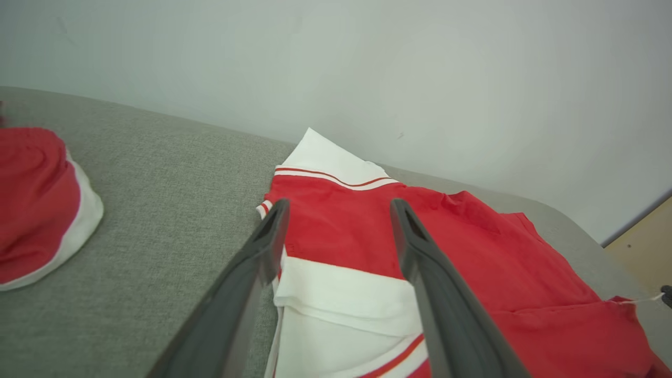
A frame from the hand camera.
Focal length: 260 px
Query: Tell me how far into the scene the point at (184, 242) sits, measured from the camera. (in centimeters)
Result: 16.5 cm
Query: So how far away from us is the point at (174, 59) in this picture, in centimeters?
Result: 37.6 cm
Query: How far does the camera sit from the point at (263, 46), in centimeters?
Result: 39.2 cm
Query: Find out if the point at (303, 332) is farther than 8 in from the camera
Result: no
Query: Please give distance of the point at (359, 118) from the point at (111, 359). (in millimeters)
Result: 462 mm
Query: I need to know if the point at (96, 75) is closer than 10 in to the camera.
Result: no
